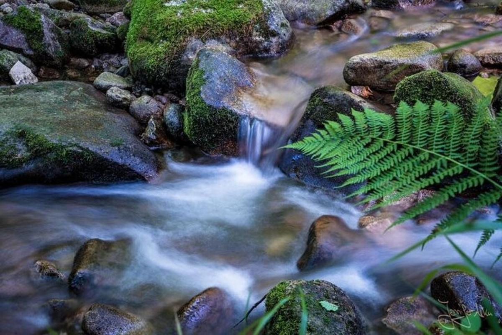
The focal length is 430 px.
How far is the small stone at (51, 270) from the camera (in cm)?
350.8
